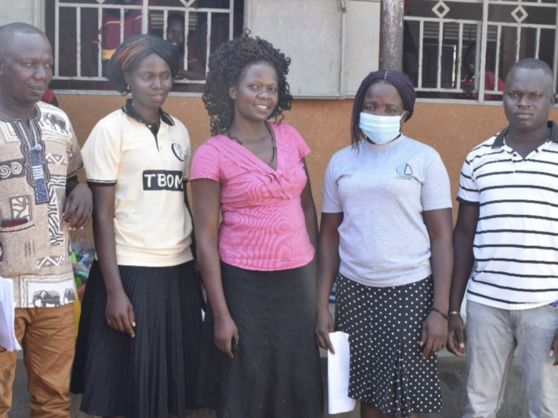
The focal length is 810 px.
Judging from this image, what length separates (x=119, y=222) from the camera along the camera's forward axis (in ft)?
10.6

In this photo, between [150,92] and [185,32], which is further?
[185,32]

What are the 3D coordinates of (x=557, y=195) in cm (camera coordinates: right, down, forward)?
(105, -5, 306)

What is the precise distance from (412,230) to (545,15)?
3.57 m

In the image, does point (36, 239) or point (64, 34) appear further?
point (64, 34)

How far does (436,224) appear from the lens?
10.4ft

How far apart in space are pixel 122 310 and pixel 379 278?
1017 millimetres

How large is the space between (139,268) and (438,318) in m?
1.20

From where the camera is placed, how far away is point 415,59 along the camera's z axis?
5.93 m

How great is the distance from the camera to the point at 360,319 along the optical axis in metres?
3.28

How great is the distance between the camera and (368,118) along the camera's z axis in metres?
3.20

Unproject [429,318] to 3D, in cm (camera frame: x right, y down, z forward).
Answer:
(59, 43, 318)

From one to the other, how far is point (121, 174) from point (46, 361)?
0.80 m

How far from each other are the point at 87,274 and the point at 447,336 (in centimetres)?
213

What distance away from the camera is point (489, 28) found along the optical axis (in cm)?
600

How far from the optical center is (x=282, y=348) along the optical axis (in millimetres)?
3230

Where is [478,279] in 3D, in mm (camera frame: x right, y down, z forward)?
(797, 282, 3232)

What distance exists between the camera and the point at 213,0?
18.3 ft

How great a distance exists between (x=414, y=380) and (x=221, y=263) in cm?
89

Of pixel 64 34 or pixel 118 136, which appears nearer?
pixel 118 136

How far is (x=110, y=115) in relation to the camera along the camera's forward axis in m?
3.25
